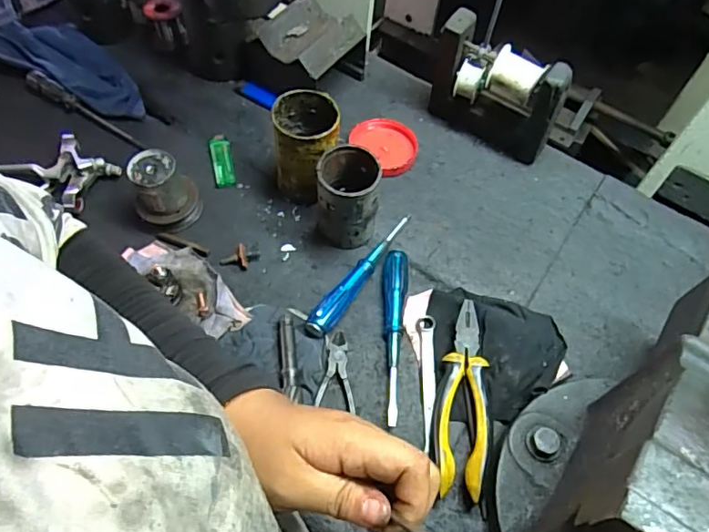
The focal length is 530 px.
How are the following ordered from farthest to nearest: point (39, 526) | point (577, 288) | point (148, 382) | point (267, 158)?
point (267, 158) > point (577, 288) > point (148, 382) > point (39, 526)

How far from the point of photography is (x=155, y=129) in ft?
2.391

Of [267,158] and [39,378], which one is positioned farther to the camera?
[267,158]

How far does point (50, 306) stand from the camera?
210 millimetres

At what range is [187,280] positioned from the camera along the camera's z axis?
59.5cm

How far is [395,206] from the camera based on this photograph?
0.666m

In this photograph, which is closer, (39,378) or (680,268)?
(39,378)

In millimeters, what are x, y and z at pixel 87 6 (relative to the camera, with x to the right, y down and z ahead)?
(-374, -363, 749)

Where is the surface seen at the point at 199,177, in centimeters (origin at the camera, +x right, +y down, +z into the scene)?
(-19.8, -11.4, 67.7)

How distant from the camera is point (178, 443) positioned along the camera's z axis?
0.208m

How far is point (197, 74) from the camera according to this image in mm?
777

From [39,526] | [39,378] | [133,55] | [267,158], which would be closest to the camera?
[39,526]

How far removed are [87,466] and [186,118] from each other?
2.094 ft

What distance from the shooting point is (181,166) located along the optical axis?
2.230 feet

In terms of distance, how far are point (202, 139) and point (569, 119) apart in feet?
2.087

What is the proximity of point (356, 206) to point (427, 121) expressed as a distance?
260 millimetres

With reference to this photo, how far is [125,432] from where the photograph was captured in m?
0.197

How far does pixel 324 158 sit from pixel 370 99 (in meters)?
0.238

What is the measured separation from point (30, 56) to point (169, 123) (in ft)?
0.734

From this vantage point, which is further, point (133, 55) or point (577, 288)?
point (133, 55)

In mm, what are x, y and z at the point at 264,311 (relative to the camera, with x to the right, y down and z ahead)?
(-99, 50, 582)

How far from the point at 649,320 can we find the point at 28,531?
0.625 m

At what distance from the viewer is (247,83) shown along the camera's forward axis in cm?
75.2
